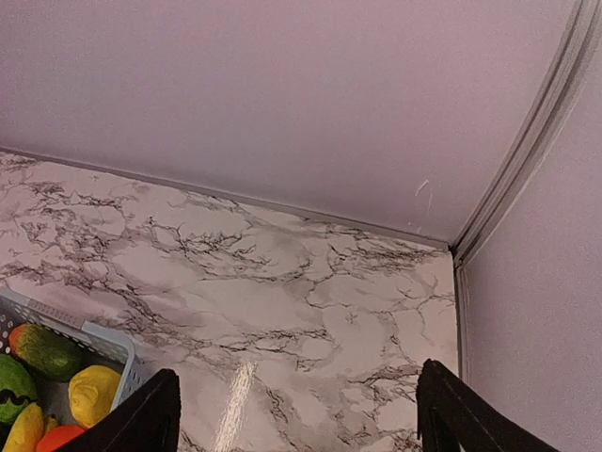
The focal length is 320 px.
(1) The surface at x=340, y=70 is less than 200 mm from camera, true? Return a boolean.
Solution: false
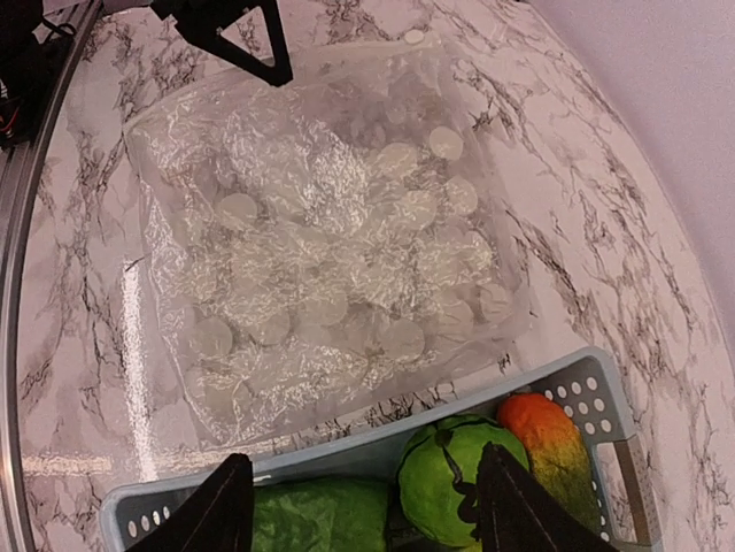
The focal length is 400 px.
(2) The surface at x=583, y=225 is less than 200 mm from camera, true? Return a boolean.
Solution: false
